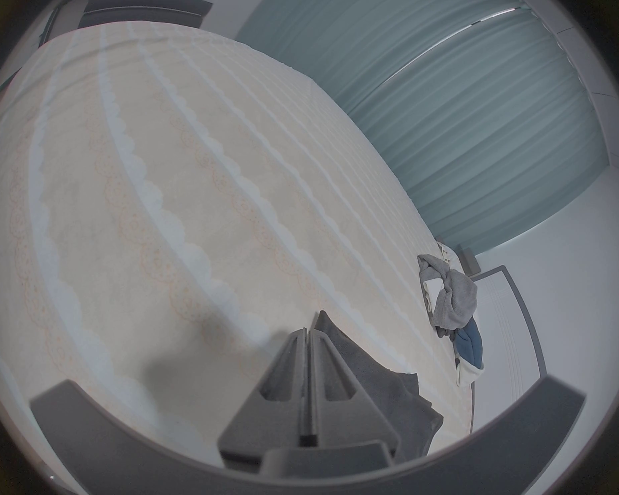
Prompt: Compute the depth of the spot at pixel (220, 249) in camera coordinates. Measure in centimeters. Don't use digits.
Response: Eleven centimetres.

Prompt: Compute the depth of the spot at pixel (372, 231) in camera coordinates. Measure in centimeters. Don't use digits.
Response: Twenty-nine centimetres.

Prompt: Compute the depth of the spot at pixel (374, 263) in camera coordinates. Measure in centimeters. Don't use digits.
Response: Twenty-five centimetres.

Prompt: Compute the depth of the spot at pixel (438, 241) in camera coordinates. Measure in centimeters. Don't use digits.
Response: One hundred thirty-seven centimetres.

